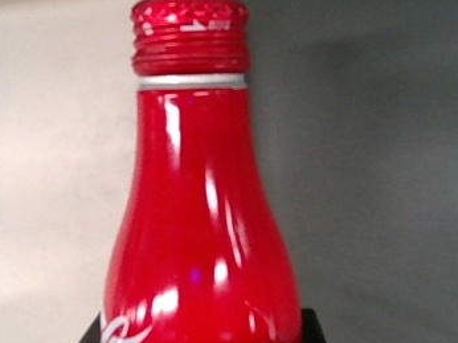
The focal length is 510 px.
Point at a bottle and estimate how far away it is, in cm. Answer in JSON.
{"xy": [203, 309], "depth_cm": 11.0}
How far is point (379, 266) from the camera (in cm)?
23.0
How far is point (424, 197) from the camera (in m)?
0.226
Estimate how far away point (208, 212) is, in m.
0.115
